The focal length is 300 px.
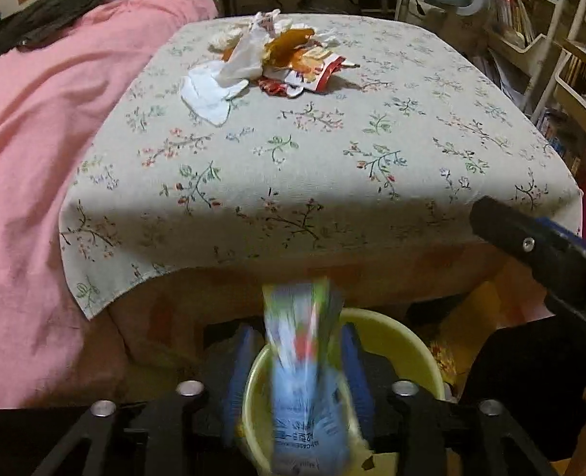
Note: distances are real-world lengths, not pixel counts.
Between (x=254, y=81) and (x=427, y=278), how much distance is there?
30.0 centimetres

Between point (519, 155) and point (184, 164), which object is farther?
point (519, 155)

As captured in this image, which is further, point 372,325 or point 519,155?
point 372,325

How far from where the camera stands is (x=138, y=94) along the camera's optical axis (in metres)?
0.269

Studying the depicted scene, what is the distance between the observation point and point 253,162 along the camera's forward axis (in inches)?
7.64

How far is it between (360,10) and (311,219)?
177.7 cm

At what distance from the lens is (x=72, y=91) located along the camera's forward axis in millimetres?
219

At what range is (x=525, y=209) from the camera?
0.209 meters

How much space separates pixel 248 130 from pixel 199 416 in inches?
8.01

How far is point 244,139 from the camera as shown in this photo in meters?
0.210

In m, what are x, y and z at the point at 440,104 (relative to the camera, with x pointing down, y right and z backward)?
(-0.142, 0.153, -0.261)

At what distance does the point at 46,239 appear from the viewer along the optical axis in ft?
0.540

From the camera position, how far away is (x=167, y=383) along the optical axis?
0.358m

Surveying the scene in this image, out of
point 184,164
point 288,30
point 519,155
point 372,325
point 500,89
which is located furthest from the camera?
point 500,89

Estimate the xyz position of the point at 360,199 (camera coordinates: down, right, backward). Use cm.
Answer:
(-2.6, 4.5, -19.5)

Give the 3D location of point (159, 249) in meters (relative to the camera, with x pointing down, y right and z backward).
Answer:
(0.008, -0.105, -0.217)

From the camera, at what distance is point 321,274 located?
1.046 feet

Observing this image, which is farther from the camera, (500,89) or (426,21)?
(426,21)

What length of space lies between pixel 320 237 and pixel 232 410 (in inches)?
6.27

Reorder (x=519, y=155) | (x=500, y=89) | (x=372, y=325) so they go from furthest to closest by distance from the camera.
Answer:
1. (x=500, y=89)
2. (x=372, y=325)
3. (x=519, y=155)

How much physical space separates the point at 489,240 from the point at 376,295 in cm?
27.5

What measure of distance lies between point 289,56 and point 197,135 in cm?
13.1

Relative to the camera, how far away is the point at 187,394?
70mm
